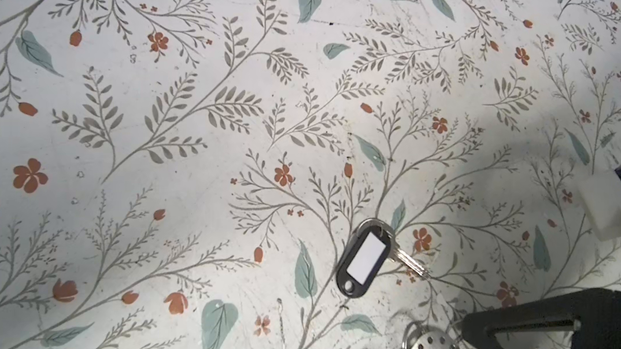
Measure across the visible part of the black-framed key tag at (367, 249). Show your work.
Real size ≈ 5.2 cm
Endpoints: (340, 289), (386, 224)
Size in the image = √((386 - 340)² + (289 - 224)²) = 80 px
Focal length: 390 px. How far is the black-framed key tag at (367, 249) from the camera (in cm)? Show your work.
Depth = focal length · real size / size in the image = 390 · 5.2 / 80 = 25.4 cm
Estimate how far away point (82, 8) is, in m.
0.243
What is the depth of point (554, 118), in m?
0.347
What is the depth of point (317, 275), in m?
0.241
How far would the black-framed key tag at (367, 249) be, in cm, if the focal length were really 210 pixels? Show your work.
Depth = focal length · real size / size in the image = 210 · 5.2 / 80 = 13.7 cm
